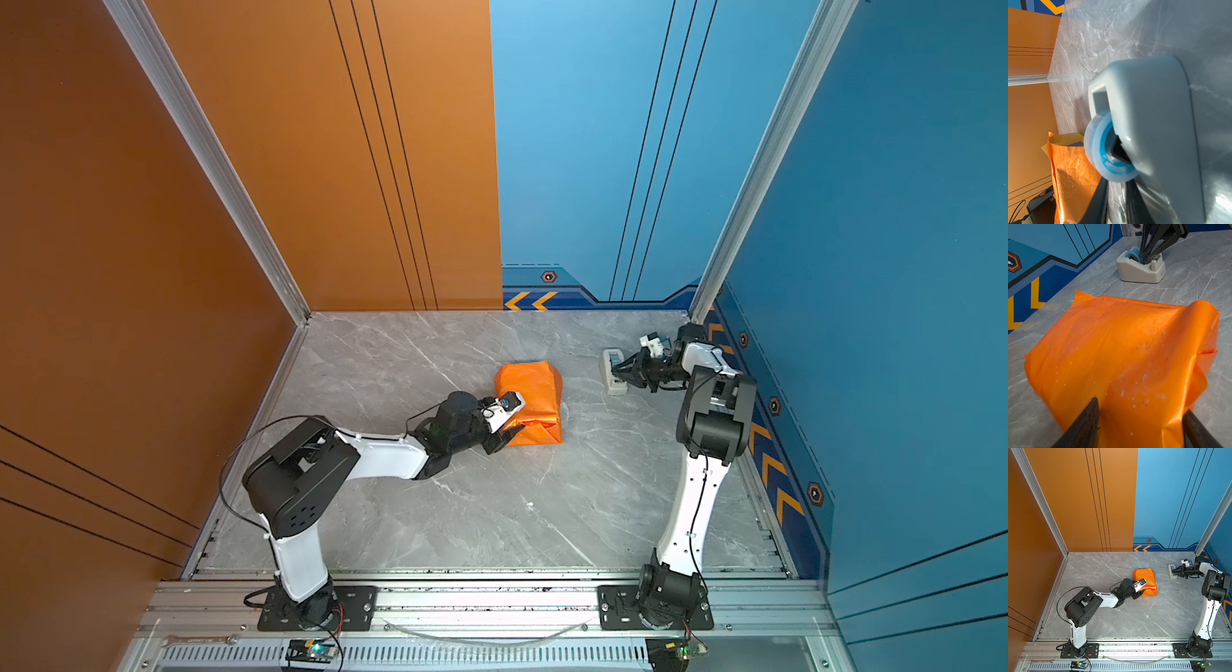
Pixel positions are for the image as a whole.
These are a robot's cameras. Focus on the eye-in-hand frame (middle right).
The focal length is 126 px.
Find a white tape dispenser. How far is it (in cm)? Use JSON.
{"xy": [1136, 272], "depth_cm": 30.2}
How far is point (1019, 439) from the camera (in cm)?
17.3
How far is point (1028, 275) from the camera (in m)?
0.35
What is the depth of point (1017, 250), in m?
0.32
